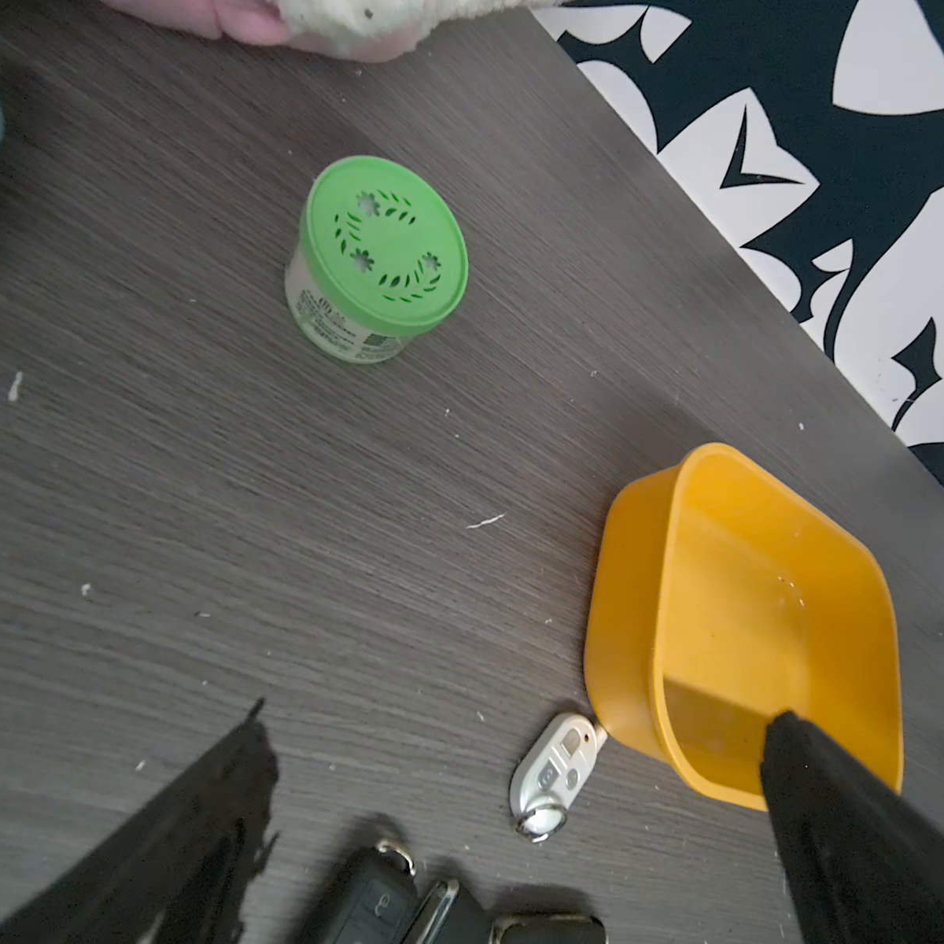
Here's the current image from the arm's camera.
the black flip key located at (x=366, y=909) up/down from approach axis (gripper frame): down: 13.5 centimetres
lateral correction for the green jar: left
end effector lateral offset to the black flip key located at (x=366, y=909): left: 5.3 centimetres
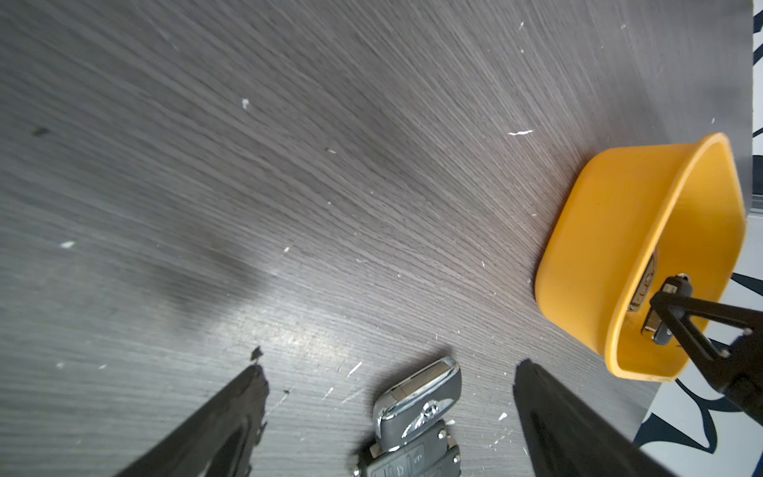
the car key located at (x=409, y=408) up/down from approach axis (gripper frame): down: 7.5 centimetres
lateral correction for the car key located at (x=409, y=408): right
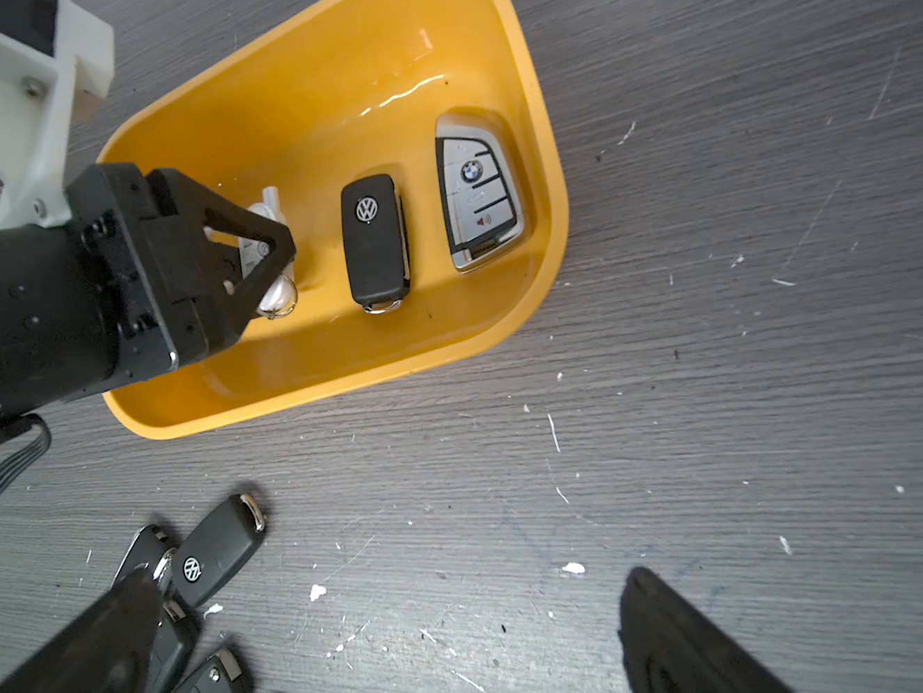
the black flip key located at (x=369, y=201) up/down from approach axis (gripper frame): up: 3.0 centimetres
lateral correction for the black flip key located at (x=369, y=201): left
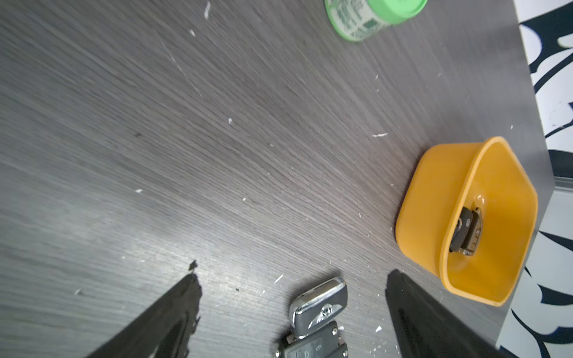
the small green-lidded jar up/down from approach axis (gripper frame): up: 11.9 centimetres
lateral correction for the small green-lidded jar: right
